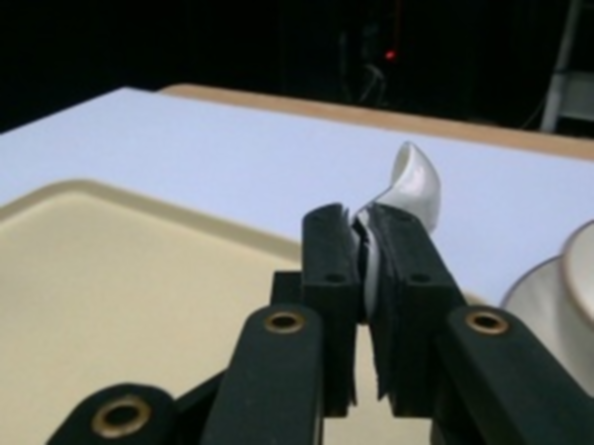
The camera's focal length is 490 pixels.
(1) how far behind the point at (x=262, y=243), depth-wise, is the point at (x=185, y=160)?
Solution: 13.6 centimeters
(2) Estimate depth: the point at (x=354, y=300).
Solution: 7.9 centimeters
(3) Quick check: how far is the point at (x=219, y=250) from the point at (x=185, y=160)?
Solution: 16.0 centimeters
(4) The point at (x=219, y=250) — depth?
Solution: 33.1 centimeters
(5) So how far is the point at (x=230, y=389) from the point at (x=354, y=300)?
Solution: 2.8 centimeters
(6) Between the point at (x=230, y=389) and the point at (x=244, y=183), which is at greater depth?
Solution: The point at (x=244, y=183)
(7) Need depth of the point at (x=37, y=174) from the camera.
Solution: 46.1 centimeters
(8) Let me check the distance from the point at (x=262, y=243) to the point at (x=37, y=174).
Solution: 26.3 centimeters
